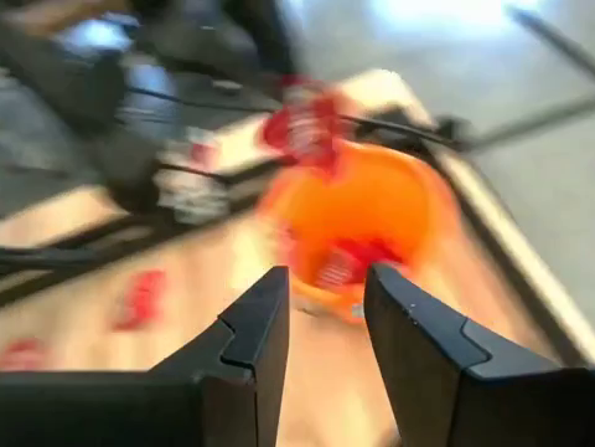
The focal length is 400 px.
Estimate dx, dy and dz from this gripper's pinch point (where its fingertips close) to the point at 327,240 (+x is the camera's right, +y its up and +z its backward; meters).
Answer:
(0.024, -0.001, -0.359)

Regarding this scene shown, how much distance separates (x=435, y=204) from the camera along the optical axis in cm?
35.0

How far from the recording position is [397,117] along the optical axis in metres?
0.578

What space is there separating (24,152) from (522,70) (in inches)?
100.11

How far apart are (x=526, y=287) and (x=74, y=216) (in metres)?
0.659

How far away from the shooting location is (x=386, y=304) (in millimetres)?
88

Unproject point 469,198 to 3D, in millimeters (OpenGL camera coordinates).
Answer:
(207, 31, -486)

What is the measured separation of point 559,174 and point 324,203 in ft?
4.362

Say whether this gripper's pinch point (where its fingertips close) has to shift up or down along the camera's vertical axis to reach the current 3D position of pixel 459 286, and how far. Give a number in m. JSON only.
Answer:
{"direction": "down", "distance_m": 0.050}

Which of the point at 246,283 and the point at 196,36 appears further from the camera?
the point at 246,283

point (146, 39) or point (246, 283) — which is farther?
point (246, 283)

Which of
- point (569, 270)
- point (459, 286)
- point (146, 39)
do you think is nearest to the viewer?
point (146, 39)

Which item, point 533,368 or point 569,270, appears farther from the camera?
point 569,270

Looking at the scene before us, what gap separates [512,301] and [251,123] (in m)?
0.478

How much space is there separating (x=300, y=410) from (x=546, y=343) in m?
0.246

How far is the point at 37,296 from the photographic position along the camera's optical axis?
58.8 cm

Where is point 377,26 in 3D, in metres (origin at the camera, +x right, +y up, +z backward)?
(0.460, 1.127, -2.305)

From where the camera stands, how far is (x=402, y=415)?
0.083 m

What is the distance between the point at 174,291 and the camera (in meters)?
0.532

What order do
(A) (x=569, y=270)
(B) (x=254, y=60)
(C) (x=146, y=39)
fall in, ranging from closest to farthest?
(C) (x=146, y=39), (B) (x=254, y=60), (A) (x=569, y=270)

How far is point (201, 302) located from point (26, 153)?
2.219 meters

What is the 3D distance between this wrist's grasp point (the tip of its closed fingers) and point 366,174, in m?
0.322

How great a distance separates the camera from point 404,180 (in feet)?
1.287

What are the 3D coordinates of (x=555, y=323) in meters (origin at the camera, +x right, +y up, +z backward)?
(0.246, -0.095, -0.380)

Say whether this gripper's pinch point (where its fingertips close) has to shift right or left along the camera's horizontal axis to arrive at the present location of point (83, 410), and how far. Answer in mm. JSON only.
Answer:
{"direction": "left", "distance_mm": 30}

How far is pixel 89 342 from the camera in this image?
51.9 centimetres

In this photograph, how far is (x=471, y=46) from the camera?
1.977m
